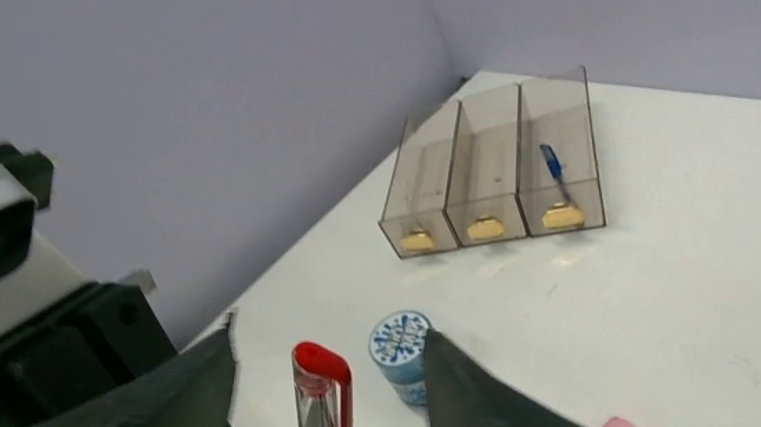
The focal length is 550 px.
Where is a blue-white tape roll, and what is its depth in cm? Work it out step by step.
Position in the image: (399, 336)
Opposite edges: (396, 392), (401, 312)
Apparent size = √((401 - 396)² + (392 - 312)²) = 80 px
True size ≈ 7.4 cm
Depth = focal length · true size / apparent size = 550 · 7.4 / 80 = 50.9 cm
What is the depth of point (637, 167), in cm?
59.6
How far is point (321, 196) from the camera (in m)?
0.85
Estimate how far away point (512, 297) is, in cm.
55.6
